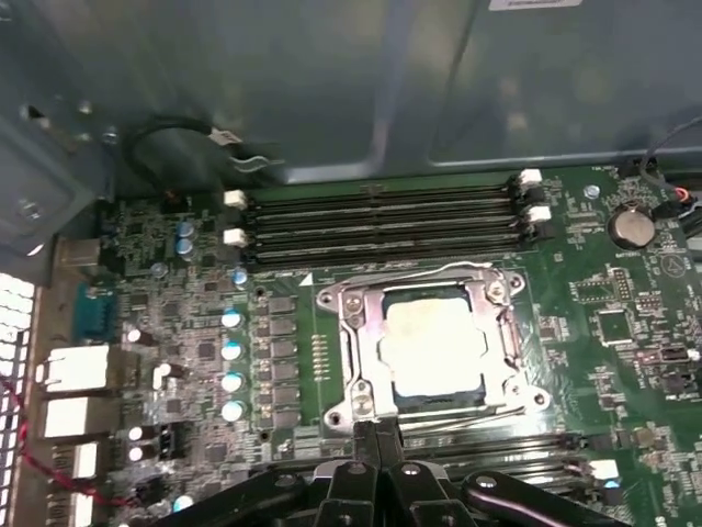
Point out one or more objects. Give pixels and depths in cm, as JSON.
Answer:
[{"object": "socket", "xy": [357, 379], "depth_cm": 19.9}]

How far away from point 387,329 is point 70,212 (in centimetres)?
14.1

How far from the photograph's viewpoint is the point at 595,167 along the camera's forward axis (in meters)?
0.239

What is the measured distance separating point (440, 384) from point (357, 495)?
0.106 m

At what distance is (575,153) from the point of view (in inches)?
9.02

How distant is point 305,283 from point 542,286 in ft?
0.390

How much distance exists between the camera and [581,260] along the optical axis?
222mm

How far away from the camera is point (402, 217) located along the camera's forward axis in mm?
223

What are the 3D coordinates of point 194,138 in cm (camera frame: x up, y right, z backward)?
(5.7, -6.8, -18.9)

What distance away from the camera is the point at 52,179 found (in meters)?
0.152

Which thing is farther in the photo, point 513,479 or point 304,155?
point 304,155

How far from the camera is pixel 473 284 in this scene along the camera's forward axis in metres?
0.211

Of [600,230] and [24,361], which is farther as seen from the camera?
[600,230]

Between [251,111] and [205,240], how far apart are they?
0.244 feet

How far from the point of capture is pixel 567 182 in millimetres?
236

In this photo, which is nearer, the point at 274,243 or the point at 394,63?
the point at 394,63

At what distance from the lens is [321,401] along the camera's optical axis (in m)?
0.200

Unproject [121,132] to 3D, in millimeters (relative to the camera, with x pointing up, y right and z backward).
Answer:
(57, -94, -178)
